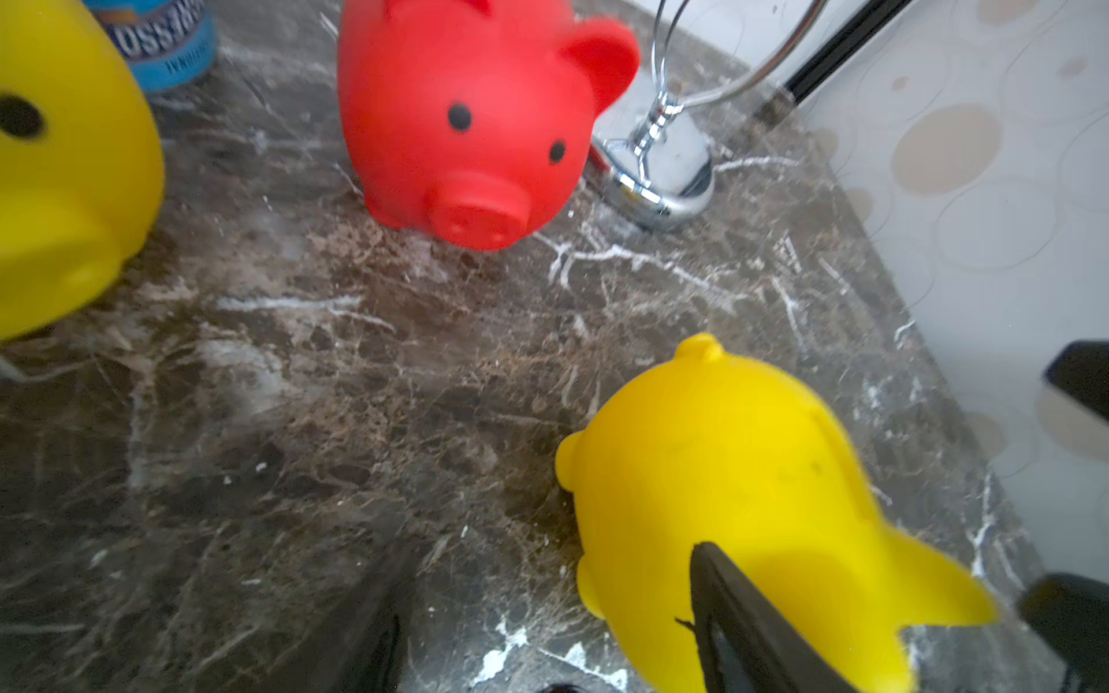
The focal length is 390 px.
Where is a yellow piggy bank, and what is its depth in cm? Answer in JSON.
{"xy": [714, 453], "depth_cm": 11.6}
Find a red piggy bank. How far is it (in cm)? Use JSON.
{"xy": [479, 88], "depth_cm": 12.0}
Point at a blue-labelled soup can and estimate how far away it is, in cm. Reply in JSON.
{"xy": [163, 34], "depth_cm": 14.5}
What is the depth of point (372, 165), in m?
0.140
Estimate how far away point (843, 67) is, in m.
0.600
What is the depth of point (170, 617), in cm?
11.0
